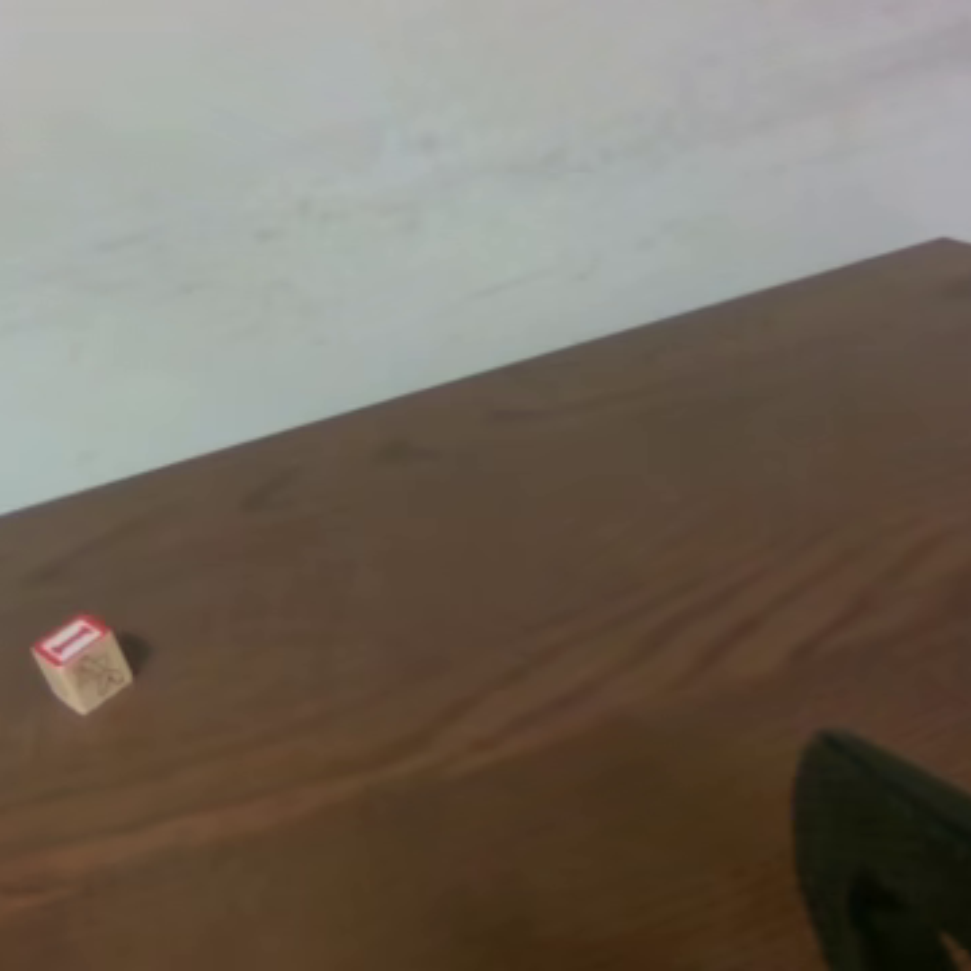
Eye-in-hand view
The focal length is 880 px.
**How far should you strafe to line up with the block at 79,656? Answer in a sentence.**
The arm's lateral step to align the jaws with the block at 79,656 is 12.8 cm to the left.

**Forward distance along the gripper's pointing direction, fingertips to the block at 79,656? Answer in a sentence.**
The forward offset of the block at 79,656 from the gripper's fingertips along the gripper's axis is 25.6 cm.

